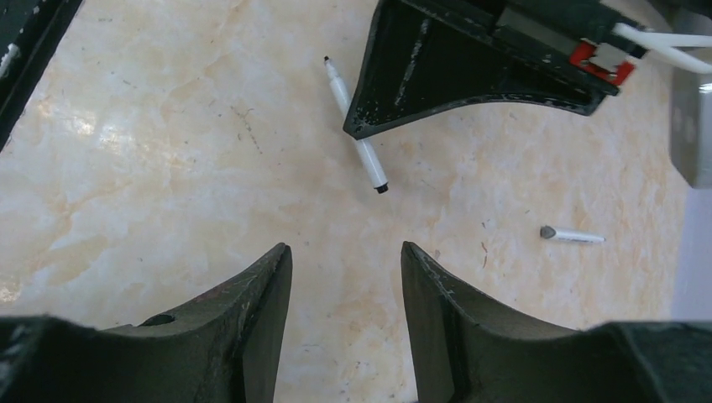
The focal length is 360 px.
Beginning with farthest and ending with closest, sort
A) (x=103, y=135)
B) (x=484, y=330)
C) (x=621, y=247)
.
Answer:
(x=621, y=247) > (x=103, y=135) > (x=484, y=330)

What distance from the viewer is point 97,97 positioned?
181mm

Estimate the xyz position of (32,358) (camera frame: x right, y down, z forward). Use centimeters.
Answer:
(-3.0, 1.4, 3.3)

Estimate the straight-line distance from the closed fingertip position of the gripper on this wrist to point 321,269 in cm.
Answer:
9.5

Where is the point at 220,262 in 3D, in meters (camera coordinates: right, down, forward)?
(-0.078, 0.034, 0.209)

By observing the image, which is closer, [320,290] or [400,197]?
[320,290]

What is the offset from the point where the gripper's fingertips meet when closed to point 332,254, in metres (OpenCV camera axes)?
(-0.012, 0.014, 0.095)

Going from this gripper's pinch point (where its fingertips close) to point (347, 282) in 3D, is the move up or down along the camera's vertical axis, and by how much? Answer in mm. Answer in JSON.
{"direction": "down", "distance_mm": 33}

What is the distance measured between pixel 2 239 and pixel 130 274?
5.4 cm

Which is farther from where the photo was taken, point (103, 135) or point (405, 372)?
point (405, 372)

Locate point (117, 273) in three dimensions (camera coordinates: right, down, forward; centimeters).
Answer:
(-12.2, 3.5, 18.4)

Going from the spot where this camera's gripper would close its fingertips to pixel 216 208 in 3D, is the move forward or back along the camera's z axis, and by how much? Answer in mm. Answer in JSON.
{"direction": "forward", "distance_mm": 59}

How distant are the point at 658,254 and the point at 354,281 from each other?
0.471 meters

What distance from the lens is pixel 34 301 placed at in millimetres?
167

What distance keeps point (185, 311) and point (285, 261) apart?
0.173ft

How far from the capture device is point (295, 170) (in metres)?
0.233

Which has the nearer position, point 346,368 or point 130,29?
point 130,29

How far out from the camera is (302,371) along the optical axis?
232 millimetres

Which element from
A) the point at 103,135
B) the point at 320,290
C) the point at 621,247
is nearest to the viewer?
the point at 103,135

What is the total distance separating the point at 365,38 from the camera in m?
0.261

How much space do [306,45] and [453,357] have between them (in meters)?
0.219

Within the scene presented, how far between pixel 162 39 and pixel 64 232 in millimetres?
112

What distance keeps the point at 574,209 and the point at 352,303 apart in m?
0.281

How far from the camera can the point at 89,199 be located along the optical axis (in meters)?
0.179

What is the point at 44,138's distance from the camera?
17.0 cm

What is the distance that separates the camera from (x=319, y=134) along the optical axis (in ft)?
0.791

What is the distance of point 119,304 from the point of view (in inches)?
7.24
